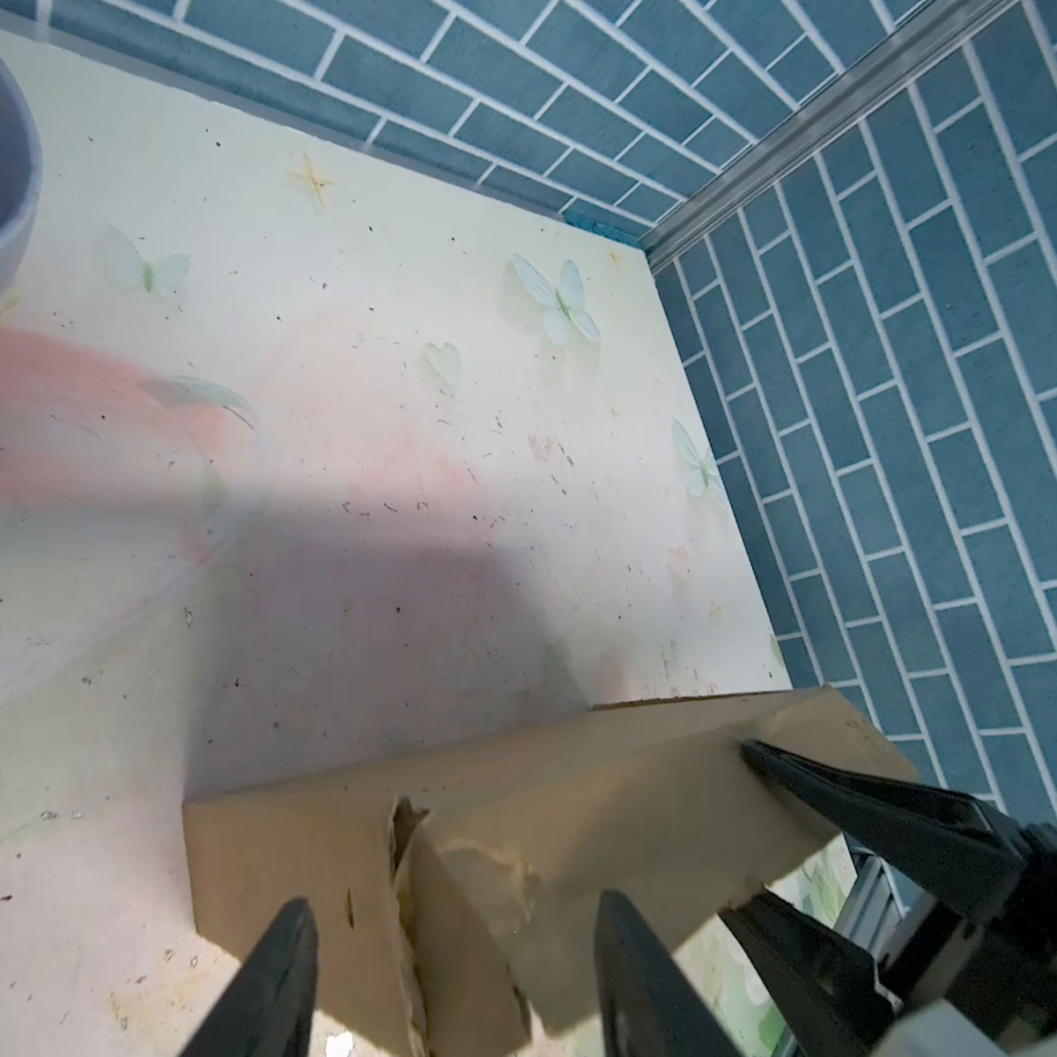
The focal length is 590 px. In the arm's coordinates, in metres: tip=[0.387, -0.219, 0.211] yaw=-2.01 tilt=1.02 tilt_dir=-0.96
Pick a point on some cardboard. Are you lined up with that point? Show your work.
Cardboard: at (453, 853)
Spot straight below the gripper: (131, 867)
Error right in the image ≈ 0.030 m
Error up in the image ≈ 0.007 m
Image right, in the arm's axes = (cos(yaw), sin(yaw)) = (cos(-2.01), sin(-2.01)) = (-0.425, -0.905)
Image up, in the arm's axes = (-sin(yaw), cos(yaw)) = (0.905, -0.425)
Move = error right · image right + error up · image up = 0.030 · (-0.425, -0.905) + 0.007 · (0.905, -0.425) = (-0.006, -0.030) m
Target = tip + move = (0.387, -0.219) + (-0.006, -0.030) = (0.381, -0.249) m
Length of the move = √((-0.006)² + (-0.030)²) = 0.031 m
Lined up (within 0.02 m)? 0.031 ≥ 0.02, so no
